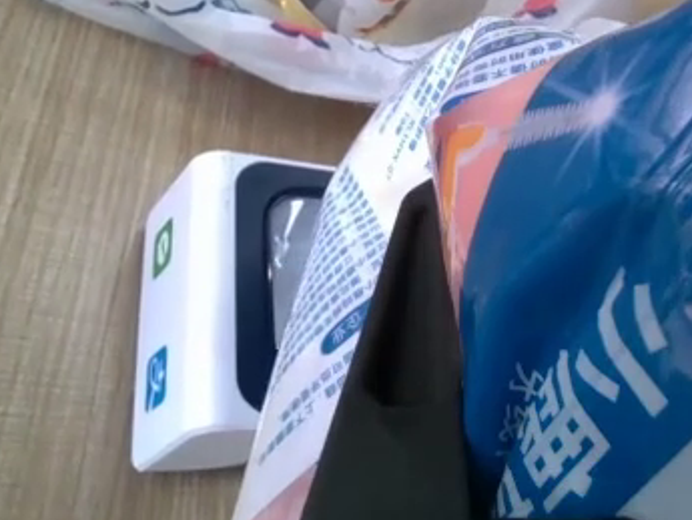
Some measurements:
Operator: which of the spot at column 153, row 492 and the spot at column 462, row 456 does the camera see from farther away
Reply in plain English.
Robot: Looks like the spot at column 153, row 492.
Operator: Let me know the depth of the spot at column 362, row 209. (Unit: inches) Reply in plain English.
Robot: Close to 5.2 inches.
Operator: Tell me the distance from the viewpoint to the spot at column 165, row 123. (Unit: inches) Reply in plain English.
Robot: It's roughly 11.1 inches from the lens.
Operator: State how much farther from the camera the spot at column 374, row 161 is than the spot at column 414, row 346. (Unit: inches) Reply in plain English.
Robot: by 2.1 inches
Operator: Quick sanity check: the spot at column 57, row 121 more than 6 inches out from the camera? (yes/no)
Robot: Yes
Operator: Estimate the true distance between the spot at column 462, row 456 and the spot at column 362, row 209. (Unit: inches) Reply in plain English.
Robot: I get 2.8 inches.
